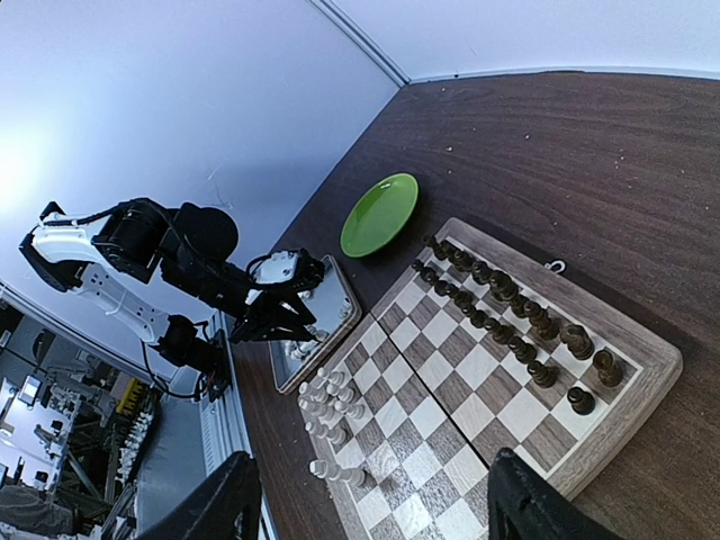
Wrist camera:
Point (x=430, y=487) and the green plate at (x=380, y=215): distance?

40.1 centimetres

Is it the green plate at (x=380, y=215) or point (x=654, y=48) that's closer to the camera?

point (x=654, y=48)

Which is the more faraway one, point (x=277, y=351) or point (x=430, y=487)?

point (x=277, y=351)

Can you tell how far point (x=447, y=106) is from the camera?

62.9 centimetres

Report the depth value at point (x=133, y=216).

37.5 centimetres

